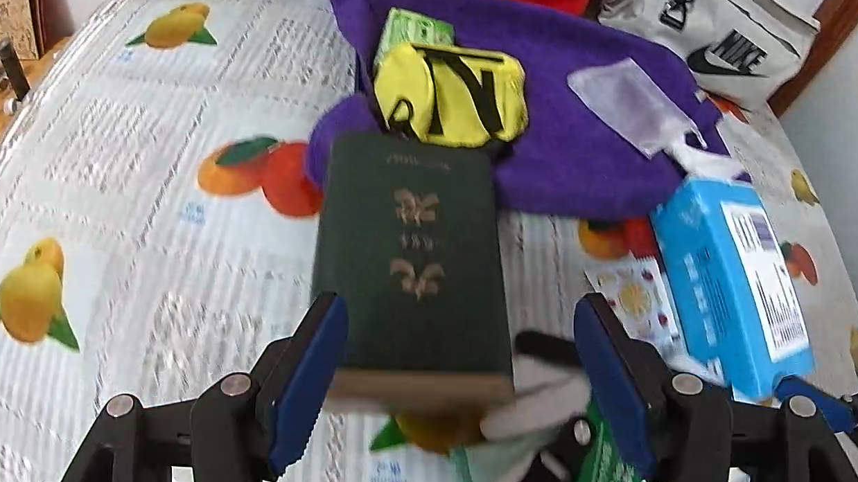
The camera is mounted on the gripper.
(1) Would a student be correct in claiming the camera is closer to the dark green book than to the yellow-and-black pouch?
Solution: yes
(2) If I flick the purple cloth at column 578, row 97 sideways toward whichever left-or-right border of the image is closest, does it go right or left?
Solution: right
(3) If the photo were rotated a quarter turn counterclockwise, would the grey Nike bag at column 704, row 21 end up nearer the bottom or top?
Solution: top
